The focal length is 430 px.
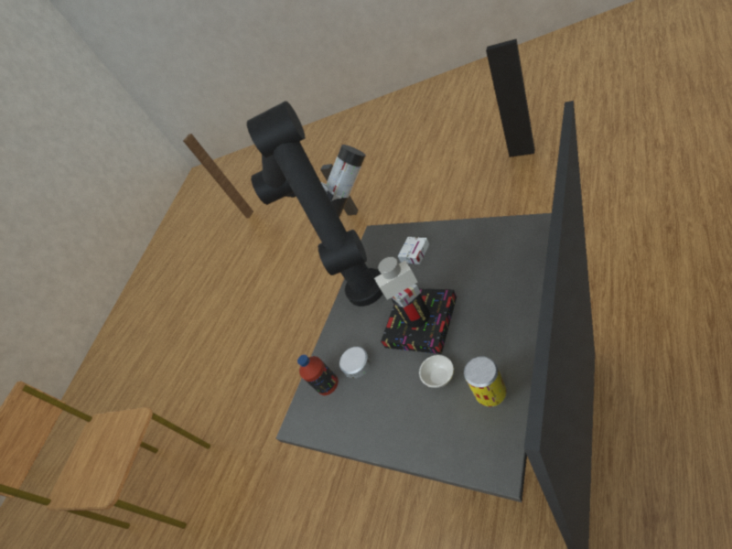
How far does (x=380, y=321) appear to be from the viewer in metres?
1.300

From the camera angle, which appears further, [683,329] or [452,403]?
[683,329]

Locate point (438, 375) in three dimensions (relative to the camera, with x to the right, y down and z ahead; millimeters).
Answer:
(185, 257, 1104)

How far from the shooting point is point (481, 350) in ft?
3.621

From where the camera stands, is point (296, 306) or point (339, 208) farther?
point (296, 306)

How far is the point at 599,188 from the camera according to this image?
2.392m

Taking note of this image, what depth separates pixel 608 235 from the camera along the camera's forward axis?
217.9 centimetres

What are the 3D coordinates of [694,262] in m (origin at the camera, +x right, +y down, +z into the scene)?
(1.445, -0.054, 1.916)

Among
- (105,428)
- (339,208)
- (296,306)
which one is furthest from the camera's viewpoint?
(296,306)

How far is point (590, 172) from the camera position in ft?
8.187

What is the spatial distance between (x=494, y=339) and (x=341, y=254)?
1.545 ft

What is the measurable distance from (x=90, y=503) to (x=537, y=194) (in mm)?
2702

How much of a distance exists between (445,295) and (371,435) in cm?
42.2

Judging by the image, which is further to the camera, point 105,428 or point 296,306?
point 296,306

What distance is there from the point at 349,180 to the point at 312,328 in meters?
1.333

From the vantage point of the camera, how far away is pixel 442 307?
1.192 meters

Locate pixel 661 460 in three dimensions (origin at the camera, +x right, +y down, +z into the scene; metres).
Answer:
(1.028, 0.649, 1.515)

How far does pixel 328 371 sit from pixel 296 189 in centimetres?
49.5

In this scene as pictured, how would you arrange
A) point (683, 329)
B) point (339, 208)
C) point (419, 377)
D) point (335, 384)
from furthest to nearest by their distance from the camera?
1. point (683, 329)
2. point (339, 208)
3. point (335, 384)
4. point (419, 377)

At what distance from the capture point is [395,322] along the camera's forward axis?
4.022ft

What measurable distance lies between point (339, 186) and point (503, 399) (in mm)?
858

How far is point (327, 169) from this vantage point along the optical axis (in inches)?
113.28

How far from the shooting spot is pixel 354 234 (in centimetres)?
125.9
